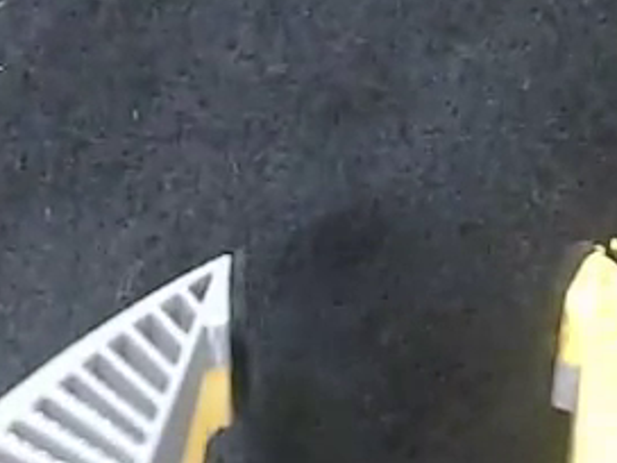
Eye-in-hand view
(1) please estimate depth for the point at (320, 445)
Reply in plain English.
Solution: Roughly 146 millimetres from the viewpoint.
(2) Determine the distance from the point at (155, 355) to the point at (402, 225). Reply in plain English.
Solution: Approximately 49 millimetres.
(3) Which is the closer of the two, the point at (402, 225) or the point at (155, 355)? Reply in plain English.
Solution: I'd say the point at (155, 355).
